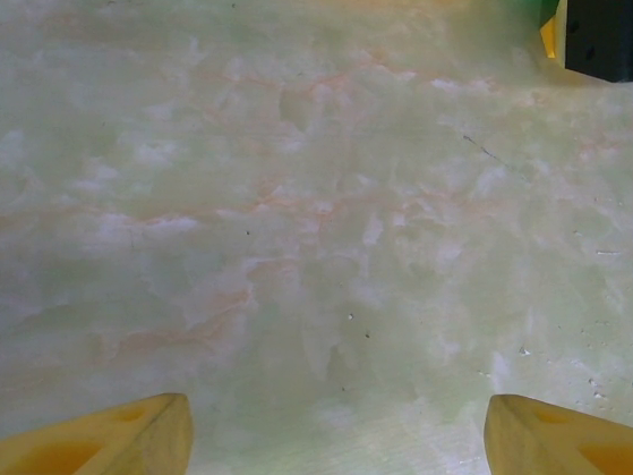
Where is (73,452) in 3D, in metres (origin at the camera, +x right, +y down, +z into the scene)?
(-0.040, 0.036, 0.073)

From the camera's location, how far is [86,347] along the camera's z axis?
0.156 metres

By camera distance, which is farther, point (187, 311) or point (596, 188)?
point (596, 188)

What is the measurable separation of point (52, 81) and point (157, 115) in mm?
40

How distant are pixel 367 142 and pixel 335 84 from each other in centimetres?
3.2

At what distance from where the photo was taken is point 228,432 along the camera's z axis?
0.161 metres

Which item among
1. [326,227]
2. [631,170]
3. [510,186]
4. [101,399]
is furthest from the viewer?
[631,170]

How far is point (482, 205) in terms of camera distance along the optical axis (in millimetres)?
217

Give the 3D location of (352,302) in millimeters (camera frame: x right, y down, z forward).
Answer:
(15, 27, 186)

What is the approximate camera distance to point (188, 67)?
0.636ft

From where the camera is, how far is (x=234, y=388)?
16.5 cm

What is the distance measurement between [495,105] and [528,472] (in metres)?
0.206

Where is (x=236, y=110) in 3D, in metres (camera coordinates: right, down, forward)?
(-0.035, -0.055, 0.195)

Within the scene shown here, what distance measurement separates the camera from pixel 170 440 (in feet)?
0.275

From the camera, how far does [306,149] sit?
0.199 m

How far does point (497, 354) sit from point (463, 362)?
1.8 cm

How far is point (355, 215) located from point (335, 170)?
0.022 m

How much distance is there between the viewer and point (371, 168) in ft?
0.674

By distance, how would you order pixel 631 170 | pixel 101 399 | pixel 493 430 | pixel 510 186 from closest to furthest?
1. pixel 493 430
2. pixel 101 399
3. pixel 510 186
4. pixel 631 170

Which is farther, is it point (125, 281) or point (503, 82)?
point (503, 82)

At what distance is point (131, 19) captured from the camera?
0.193m

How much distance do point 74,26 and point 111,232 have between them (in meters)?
0.088

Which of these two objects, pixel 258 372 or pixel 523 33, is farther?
pixel 523 33
